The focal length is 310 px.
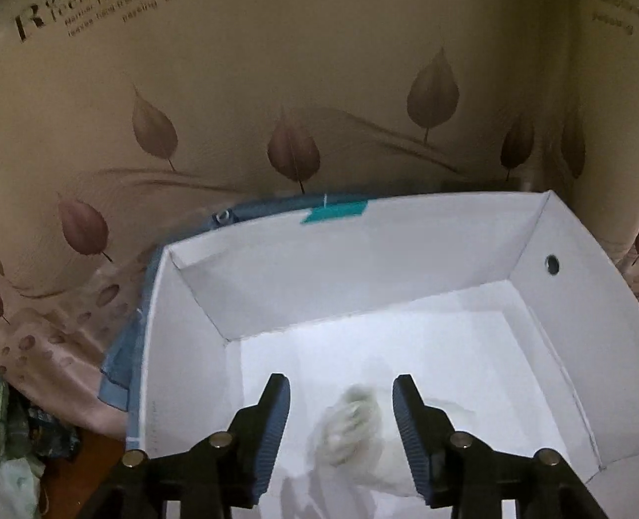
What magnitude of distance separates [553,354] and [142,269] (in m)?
0.519

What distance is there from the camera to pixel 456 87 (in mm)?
241

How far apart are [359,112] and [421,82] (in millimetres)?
70

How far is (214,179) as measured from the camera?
0.349 m

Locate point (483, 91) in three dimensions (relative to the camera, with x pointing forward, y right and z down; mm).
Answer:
(238, 157, -175)

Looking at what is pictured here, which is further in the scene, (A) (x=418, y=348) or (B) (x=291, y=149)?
(B) (x=291, y=149)

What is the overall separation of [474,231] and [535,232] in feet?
0.242

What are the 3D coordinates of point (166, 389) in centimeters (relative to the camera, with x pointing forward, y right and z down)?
(12.8, -7.8, 6.2)

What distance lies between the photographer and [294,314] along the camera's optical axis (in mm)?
236

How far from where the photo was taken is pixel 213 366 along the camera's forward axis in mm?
203

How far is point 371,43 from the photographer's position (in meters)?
0.215

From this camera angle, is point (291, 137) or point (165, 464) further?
point (291, 137)

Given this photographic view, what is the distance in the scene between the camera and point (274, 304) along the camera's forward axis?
0.730ft

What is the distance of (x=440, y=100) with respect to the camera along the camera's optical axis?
25.7 centimetres

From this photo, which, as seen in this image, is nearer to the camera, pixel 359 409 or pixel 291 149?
pixel 359 409

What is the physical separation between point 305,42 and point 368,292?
225 millimetres

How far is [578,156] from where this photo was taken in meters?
0.196

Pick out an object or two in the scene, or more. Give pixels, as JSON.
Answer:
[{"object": "white shoe box", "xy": [608, 333]}]
